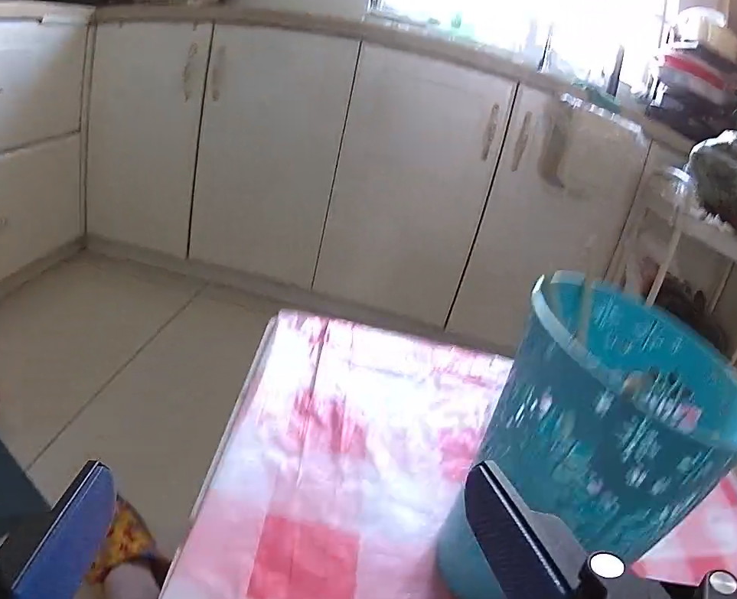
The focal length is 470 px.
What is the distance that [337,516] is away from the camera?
0.25 metres

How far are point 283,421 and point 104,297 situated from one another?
104.4 cm

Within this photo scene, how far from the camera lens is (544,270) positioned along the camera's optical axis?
1.14 m

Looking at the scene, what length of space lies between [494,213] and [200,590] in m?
1.06

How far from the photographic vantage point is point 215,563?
0.19 m

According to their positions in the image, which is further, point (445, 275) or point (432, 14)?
point (432, 14)

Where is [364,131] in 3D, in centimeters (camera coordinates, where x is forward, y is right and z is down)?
(106.5, 0.1, -39.4)

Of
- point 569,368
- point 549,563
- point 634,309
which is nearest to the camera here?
point 549,563

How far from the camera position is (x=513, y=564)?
0.08 meters

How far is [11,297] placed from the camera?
3.251 feet

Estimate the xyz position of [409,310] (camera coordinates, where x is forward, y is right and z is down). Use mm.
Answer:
(1251, 110, 27)

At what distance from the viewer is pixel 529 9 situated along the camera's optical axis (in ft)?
4.46

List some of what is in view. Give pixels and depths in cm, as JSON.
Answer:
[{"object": "cabinets", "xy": [275, 148], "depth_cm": 110.5}]

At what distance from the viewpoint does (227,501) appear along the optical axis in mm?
229

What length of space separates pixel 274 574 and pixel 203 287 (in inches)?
45.82

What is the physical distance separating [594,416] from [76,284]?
4.332 feet

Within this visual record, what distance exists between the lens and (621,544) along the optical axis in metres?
0.15

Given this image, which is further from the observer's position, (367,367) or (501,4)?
(501,4)
